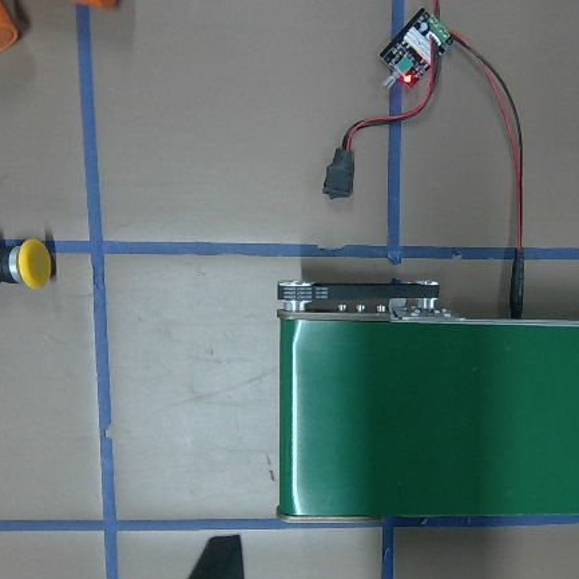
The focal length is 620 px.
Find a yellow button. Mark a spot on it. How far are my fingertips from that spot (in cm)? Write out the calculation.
Where the fingertips would meet: pixel (427, 545), depth ≈ 16.0 cm
Yellow button: pixel (35, 260), depth ≈ 47.2 cm
Ahead = object depth − fingertip depth = 47.2 − 16.0 = 31.2 cm
Right of the fingertips ≈ -27.4 cm
Down from the fingertips ≈ -10.6 cm
Distance = √(ahead² + right² + down²) = √(31.2² + (-27.4)² + (-10.6)²) = 42.9 cm
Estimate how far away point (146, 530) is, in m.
0.536
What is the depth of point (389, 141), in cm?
49.9
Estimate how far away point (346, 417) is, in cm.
45.2
